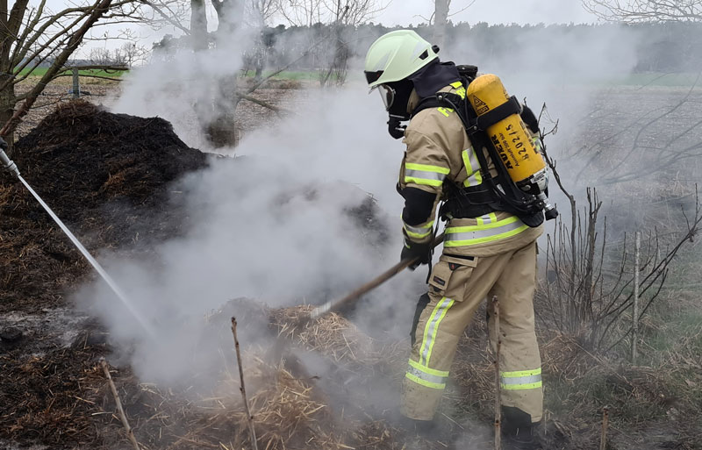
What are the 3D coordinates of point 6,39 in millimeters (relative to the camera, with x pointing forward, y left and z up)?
(5496, 3539, 1903)

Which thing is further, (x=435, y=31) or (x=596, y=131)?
(x=596, y=131)

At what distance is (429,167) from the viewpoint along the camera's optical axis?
2.75 m

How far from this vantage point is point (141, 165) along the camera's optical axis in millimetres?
6645

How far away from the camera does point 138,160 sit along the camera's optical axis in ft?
22.1

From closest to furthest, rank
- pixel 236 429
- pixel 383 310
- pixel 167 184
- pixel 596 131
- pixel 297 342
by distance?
1. pixel 236 429
2. pixel 297 342
3. pixel 383 310
4. pixel 167 184
5. pixel 596 131

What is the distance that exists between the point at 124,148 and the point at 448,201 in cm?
530

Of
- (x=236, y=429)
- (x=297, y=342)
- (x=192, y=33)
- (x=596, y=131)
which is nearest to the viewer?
(x=236, y=429)

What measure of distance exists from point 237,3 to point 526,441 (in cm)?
793

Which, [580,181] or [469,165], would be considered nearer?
[469,165]

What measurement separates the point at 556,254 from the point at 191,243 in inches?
156

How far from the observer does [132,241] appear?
5.55m

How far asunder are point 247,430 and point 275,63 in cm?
749

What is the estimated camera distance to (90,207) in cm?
616

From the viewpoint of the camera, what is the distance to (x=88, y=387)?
10.5 ft

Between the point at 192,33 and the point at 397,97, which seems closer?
the point at 397,97

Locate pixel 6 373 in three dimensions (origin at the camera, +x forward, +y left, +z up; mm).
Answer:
(3291, 2119, -913)

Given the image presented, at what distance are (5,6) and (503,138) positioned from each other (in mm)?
6127

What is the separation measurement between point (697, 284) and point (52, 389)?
541 centimetres

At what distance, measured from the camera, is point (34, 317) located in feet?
13.4

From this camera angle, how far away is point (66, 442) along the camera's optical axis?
9.27 feet

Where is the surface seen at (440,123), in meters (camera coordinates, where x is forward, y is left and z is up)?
(2.80, -0.47, 0.53)

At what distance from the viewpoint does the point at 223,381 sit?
10.7ft
